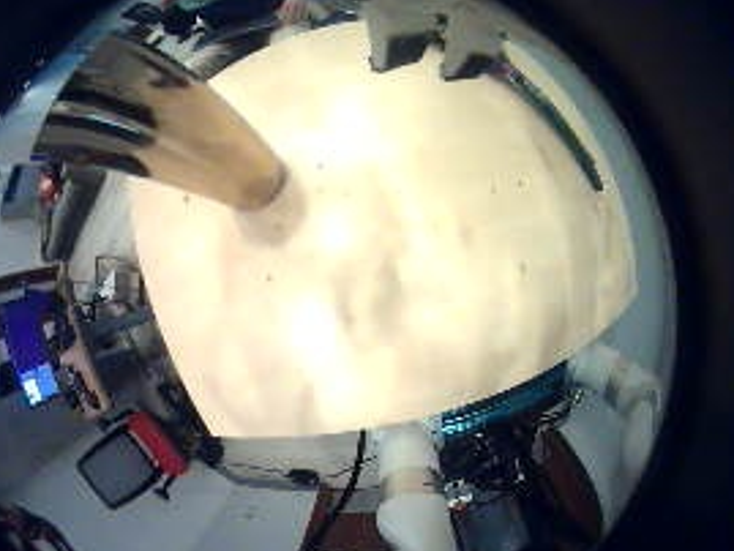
In terms of distance to the camera, between the spot at [334, 320] and the spot at [296, 459] the larger belongs to the spot at [296, 459].
In terms of distance to the camera, between the spot at [287, 233] and the spot at [137, 448] the larger belongs to the spot at [137, 448].
In terms of distance to the camera, between the spot at [457, 205] and the spot at [467, 456] the larger belongs to the spot at [467, 456].
The spot at [162, 235] and the spot at [287, 233] are 10.5 in apart.
Looking through the camera, the spot at [162, 235] is about 10.3 in away.
The spot at [296, 459] and the spot at [334, 320] sit about 58.2 in from each other.
